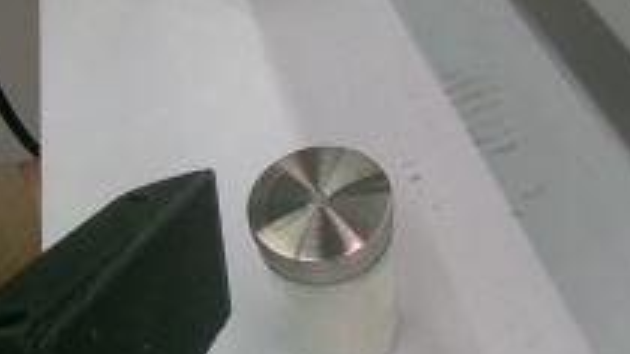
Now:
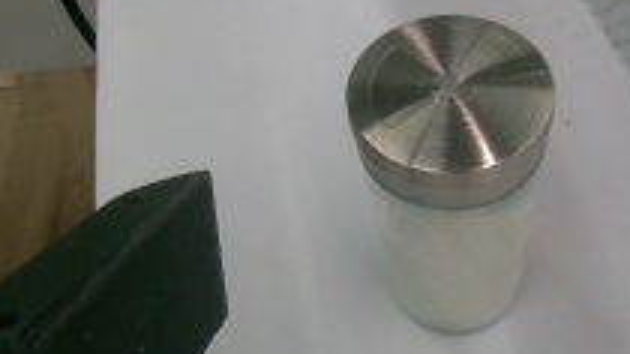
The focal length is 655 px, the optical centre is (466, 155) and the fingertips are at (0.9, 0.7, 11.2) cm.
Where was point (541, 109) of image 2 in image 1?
[384, 208]
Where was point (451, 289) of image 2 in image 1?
[336, 346]
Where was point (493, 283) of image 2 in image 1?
[368, 339]
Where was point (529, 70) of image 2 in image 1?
[375, 183]
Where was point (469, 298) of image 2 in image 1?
[350, 352]
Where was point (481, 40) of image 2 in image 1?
[339, 165]
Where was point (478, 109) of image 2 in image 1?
[341, 213]
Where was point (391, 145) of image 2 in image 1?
[279, 242]
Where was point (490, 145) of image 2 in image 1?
[350, 237]
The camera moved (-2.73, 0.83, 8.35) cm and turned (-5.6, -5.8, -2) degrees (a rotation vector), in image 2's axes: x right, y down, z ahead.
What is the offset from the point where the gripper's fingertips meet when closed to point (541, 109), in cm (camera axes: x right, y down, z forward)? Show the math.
Same point in image 1: (384, 208)
Lens distortion: small
Without the rotation = (384, 208) rotated by (5.6, 5.8, 2) degrees = (450, 142)
Parallax in x = 450 − 541 = -91 px
Pixels from centre = 450 − 466 = -16 px
Depth = (focal length × move right − pixels from centre × move ahead) / parallax = (655 × (-2.73) − (-16) × 8.35) / (-91) = (-1788.15 − (-133.6)) / (-91) = -1654.55 / (-91) = 18.2 cm
Right of the camera = (x − centre x) × depth / focal length = (541 − 466) × 18.2 / 655 = 2.1 cm
Down from the camera = (y − centre y) × depth / focal length = (109 − 155) × 18.2 / 655 = -1.3 cm
From the fingertips = (right, down, depth) − fingertips = (2.1, -1.3, 18.2) − (0.9, 0.7, 11.2) = (1.2, -2.0, 7.0) cm
Between the fingers? no
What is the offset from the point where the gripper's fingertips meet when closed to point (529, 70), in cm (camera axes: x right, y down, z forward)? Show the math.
Same point in image 1: (375, 183)
Lens distortion: small
Without the rotation = (375, 183) rotated by (5.6, 5.8, 2) degrees = (442, 117)
Parallax in x = 442 − 529 = -87 px
Pixels from centre = 442 − 466 = -24 px
Depth = (focal length × move right − pixels from centre × move ahead) / parallax = (655 × (-2.73) − (-24) × 8.35) / (-87) = (-1788.15 − (-200.4)) / (-87) = -1587.75 / (-87) = 18.2 cm
Right of the camera = (x − centre x) × depth / focal length = (529 − 466) × 18.2 / 655 = 1.8 cm
Down from the camera = (y − centre y) × depth / focal length = (70 − 155) × 18.2 / 655 = -2.4 cm
From the fingertips = (right, down, depth) − fingertips = (1.8, -2.4, 18.2) − (0.9, 0.7, 11.2) = (0.9, -3.1, 7.0) cm
Between the fingers? no
